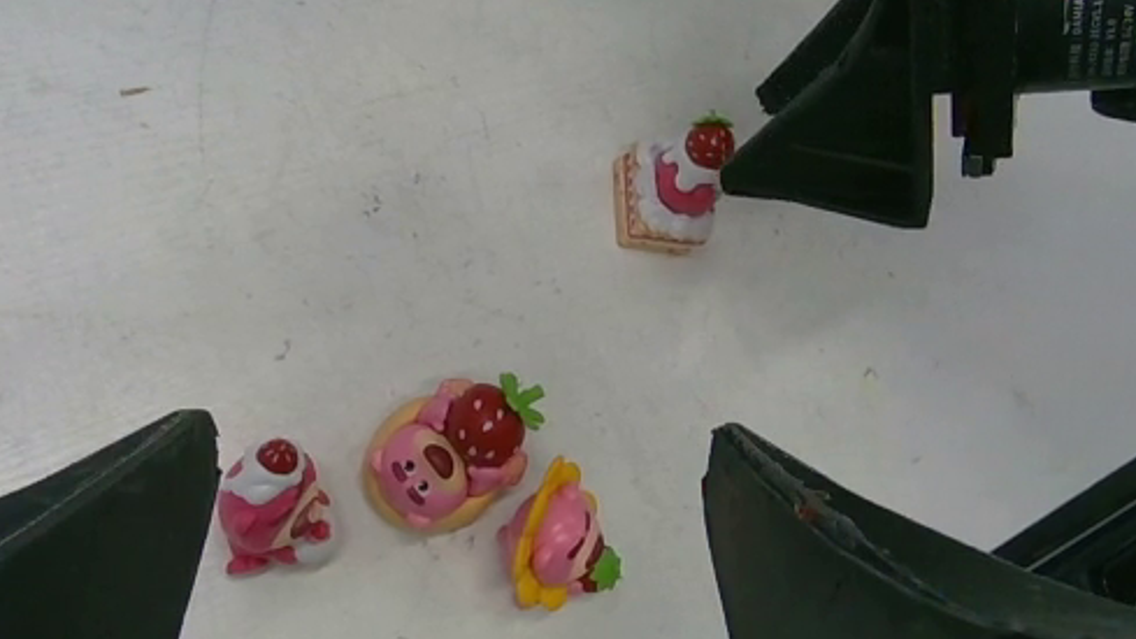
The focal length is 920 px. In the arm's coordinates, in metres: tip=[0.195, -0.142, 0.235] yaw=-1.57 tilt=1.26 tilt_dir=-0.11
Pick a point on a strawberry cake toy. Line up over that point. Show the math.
Strawberry cake toy: at (672, 189)
Where the gripper would land: (296, 566)
Gap right in the image ≈ 0.153 m
Gap up in the image ≈ 0.175 m
Image right, in the arm's axes = (cos(yaw), sin(yaw)) = (cos(-1.57), sin(-1.57)) = (0.001, -1.000)
Image up, in the arm's axes = (-sin(yaw), cos(yaw)) = (1.000, 0.001)
Move = gap right × image right + gap up × image up = 0.153 × (0.001, -1.000) + 0.175 × (1.000, 0.001) = (0.175, -0.153) m
New position = tip + move = (0.195, -0.142) + (0.175, -0.153) = (0.370, -0.295) m
Length of the move = √(0.175² + (-0.153)²) = 0.232 m
Lined up before moving (within 0.02 m)? 0.232 ≥ 0.02, so no
